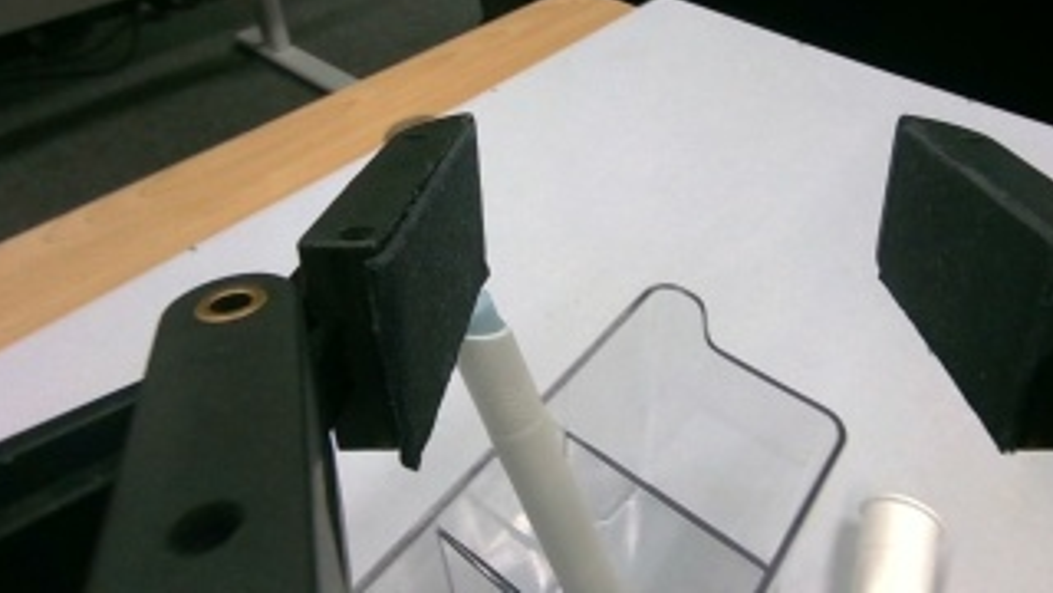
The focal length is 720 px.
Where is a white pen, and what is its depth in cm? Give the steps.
Pixel: (534, 462)
Edges: (504, 465), (564, 436)
Apparent span = sqrt((564 - 504)^2 + (465 - 436)^2) = 67 px
Actual span: about 1.4 cm
Depth = focal length * actual span / apparent span = 720 * 1.4 / 67 = 15.0 cm
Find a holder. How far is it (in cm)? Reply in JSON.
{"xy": [725, 446], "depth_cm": 27.5}
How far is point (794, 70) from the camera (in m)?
0.498
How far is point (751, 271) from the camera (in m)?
0.352
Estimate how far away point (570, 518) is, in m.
0.157
